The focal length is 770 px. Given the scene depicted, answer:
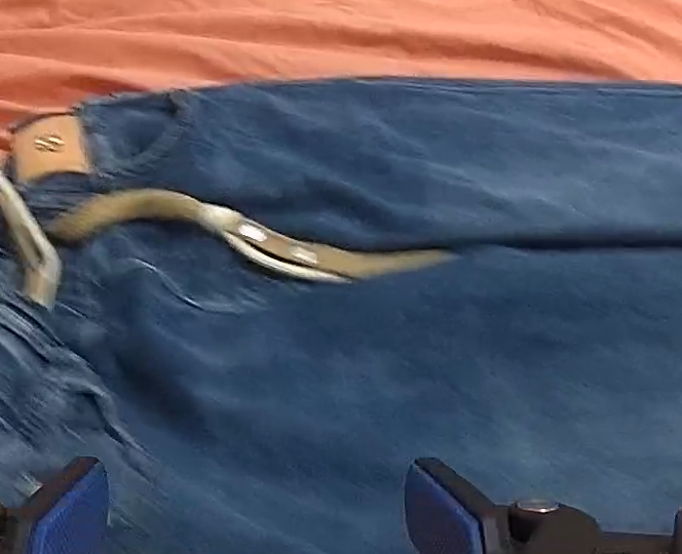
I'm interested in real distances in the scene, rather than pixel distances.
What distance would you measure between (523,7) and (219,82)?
0.303 m

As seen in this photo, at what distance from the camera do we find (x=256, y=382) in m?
0.355

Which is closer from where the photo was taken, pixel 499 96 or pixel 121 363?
pixel 121 363

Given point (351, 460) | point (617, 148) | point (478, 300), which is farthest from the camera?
point (617, 148)

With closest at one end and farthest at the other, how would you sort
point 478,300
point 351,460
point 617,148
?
point 351,460, point 478,300, point 617,148

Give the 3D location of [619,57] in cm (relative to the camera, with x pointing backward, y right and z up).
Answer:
(-61.1, 24.2, 18.6)

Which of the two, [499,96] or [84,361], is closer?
[84,361]

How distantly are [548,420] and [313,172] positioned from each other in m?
0.216

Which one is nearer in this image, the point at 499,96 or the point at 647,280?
the point at 647,280

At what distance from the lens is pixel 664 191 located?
491mm

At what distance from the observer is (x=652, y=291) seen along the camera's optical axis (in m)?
0.397

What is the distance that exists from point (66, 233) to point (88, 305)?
2.21 inches

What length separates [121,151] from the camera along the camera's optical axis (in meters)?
0.473

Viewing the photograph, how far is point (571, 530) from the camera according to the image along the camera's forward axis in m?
0.097

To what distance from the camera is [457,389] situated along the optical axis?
36.0 centimetres

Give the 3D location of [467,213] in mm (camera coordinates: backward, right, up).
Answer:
(-467, 78, 38)

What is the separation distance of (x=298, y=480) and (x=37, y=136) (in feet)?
0.985

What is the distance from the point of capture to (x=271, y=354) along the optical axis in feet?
1.208

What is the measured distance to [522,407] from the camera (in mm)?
355

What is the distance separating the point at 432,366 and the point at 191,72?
1.089ft

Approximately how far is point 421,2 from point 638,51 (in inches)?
8.06

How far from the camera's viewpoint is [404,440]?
13.40 inches

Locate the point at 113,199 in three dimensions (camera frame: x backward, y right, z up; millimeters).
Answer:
(-422, -128, 44)
